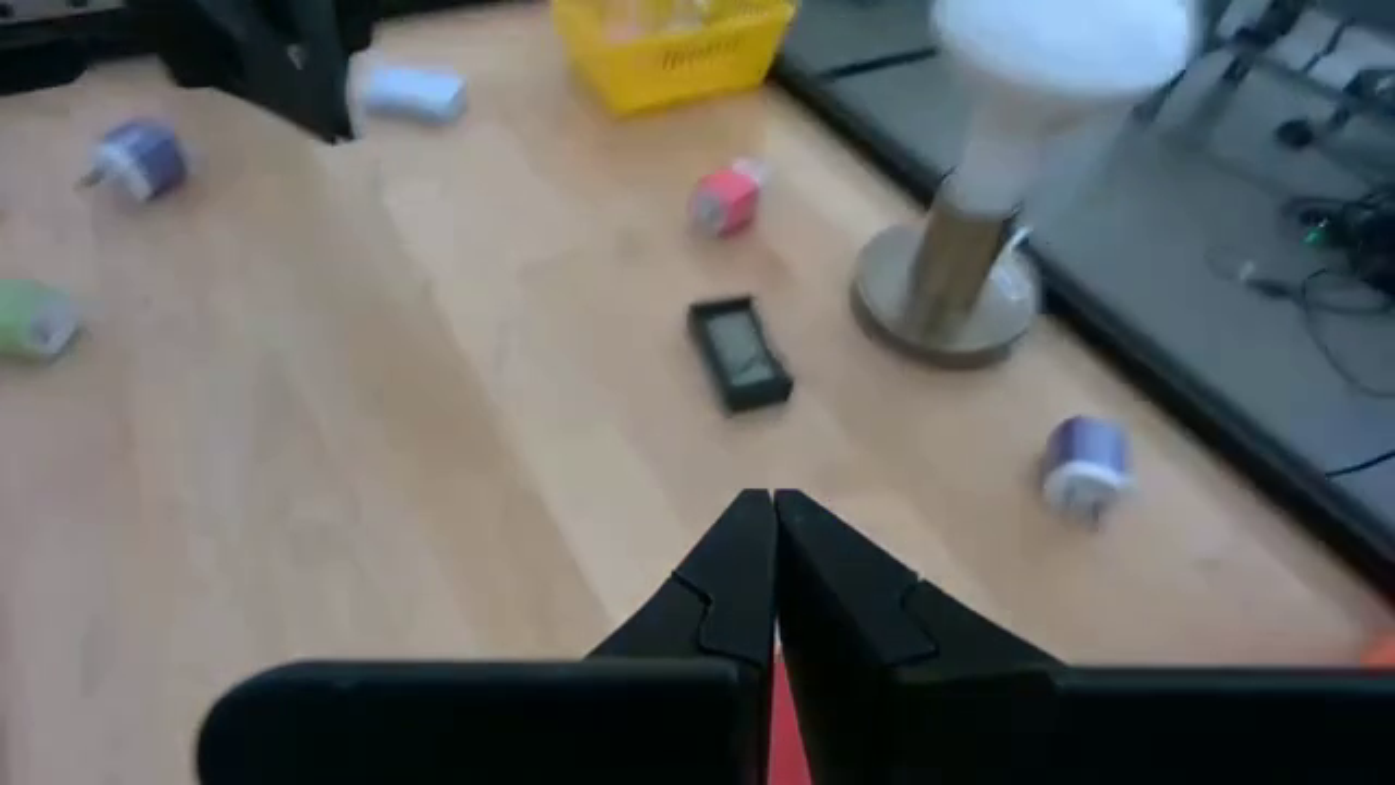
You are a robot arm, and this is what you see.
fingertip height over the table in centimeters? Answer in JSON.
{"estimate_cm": 17.5}

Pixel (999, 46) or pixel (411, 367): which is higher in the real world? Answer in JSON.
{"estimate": "pixel (999, 46)"}

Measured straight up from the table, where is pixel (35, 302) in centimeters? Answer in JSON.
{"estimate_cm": 2.6}

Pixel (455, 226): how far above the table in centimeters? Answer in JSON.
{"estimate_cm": 0.0}

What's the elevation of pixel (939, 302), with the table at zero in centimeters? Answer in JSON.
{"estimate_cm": 2.4}

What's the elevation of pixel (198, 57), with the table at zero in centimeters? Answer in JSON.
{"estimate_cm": 13.8}

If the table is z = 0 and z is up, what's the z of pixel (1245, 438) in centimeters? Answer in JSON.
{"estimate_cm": 1.8}

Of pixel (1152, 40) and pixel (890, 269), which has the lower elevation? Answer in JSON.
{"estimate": "pixel (890, 269)"}

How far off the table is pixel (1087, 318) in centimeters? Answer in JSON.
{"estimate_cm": 1.7}

